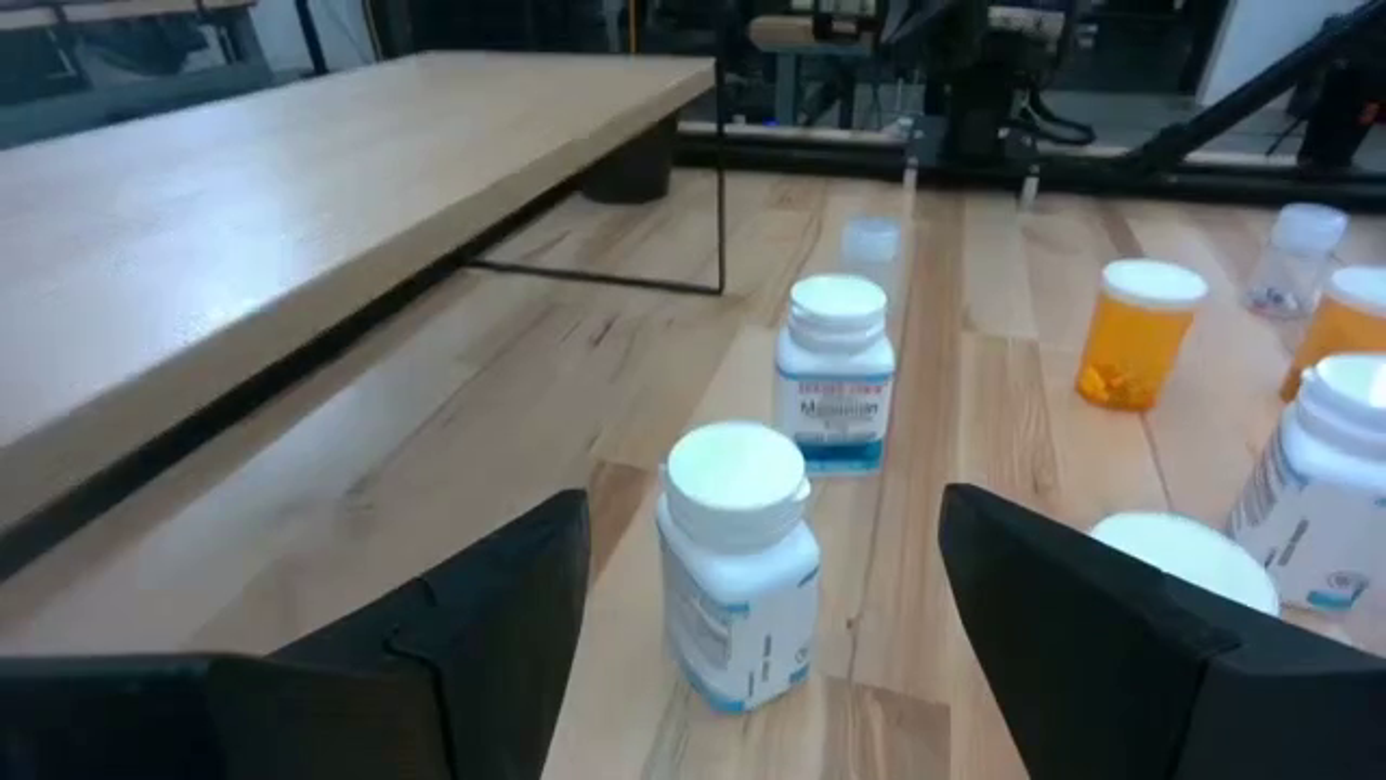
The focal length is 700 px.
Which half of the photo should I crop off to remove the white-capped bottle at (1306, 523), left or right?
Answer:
Right
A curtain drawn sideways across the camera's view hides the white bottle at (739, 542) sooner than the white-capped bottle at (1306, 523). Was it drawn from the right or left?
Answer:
Left
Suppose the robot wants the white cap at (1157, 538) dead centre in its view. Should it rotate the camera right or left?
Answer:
Right
